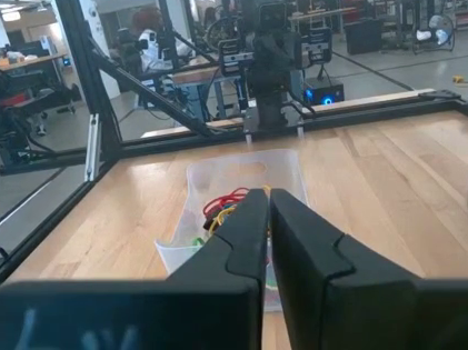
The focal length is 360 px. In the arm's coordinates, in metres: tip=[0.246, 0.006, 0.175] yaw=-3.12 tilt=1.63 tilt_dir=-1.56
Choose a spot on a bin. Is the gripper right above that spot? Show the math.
Bin: at (213, 211)
Going straight down, the gripper lands: below the picture
Error right in the picture ~ -0.062 m
Error up in the picture ~ 0.298 m
Picture right, in the arm's axes = (cos(yaw), sin(yaw)) = (cos(-3.12), sin(-3.12)) = (-1.000, -0.022)
Picture up, in the arm's axes = (-sin(yaw), cos(yaw)) = (0.022, -1.000)
Move = error right * picture right + error up * picture up = -0.062 * (-1.000, -0.022) + 0.298 * (0.022, -1.000) = (0.069, -0.297) m
New position = tip + move = (0.246, 0.006) + (0.069, -0.297) = (0.315, -0.291) m
Distance to move = sqrt(0.069**2 + (-0.297)**2) = 0.305 m
Lined up (within 0.02 m)? 0.305 >= 0.02, so no
